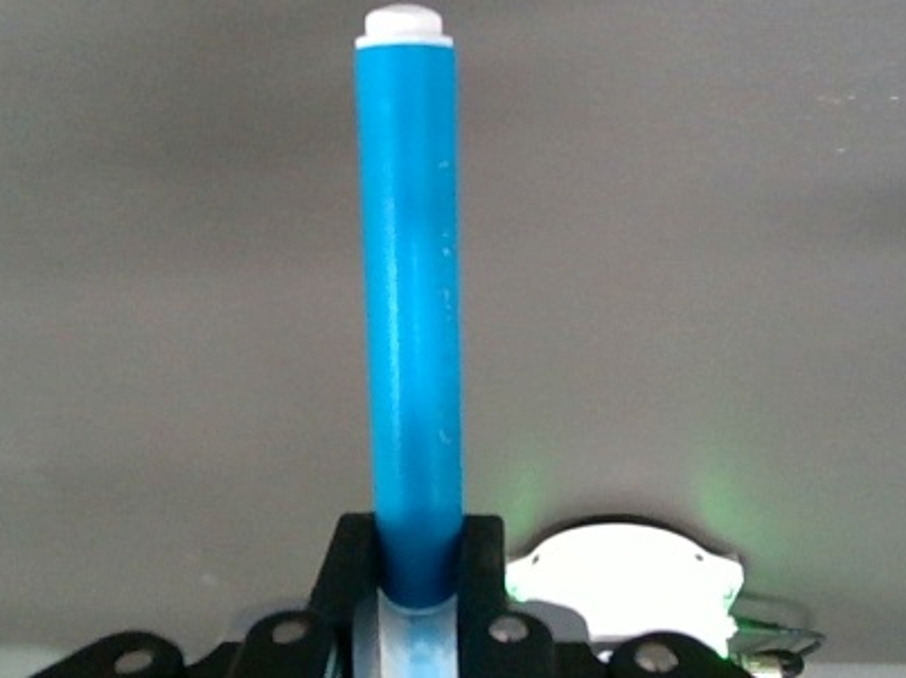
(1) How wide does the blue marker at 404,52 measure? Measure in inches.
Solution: 0.6 inches
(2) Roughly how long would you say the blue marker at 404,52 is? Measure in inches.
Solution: 3.9 inches
